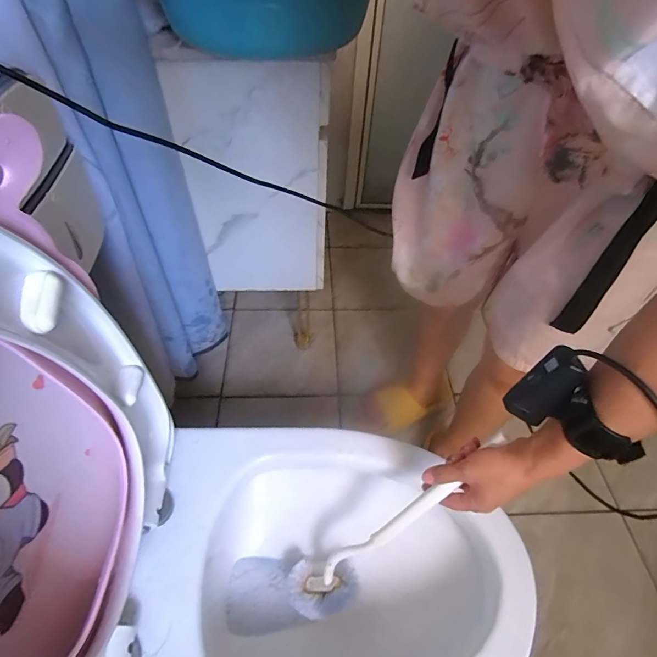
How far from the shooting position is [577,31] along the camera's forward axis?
0.177 m

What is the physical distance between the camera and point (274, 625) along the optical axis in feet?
1.929

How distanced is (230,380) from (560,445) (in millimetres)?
861

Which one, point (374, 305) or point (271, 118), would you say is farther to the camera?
point (374, 305)

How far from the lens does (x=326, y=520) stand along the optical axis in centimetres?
66.3

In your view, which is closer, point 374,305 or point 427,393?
point 427,393

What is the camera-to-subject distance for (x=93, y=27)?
0.502m

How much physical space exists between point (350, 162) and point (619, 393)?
1.337m

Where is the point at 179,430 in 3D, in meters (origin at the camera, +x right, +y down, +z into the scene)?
(-0.204, 0.140, 0.564)

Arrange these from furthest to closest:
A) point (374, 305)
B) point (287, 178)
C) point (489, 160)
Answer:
1. point (374, 305)
2. point (287, 178)
3. point (489, 160)

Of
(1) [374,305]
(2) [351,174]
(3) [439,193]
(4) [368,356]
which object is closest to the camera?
(3) [439,193]

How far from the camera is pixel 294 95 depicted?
2.152 feet

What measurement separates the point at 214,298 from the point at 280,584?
571 millimetres

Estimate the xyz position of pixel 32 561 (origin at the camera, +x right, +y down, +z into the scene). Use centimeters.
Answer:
(-24.6, 19.4, 34.2)

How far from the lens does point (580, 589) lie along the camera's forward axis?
2.643ft

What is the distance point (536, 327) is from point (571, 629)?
2.056 feet

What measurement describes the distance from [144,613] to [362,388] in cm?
70.7

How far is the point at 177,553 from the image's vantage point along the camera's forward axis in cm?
49.0

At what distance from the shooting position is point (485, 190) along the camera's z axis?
478mm

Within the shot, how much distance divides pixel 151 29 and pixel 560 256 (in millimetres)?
661

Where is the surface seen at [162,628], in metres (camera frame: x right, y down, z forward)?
(-0.177, 0.320, 0.439)

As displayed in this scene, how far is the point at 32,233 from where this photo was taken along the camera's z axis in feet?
0.951

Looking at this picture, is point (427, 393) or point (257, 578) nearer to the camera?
point (257, 578)
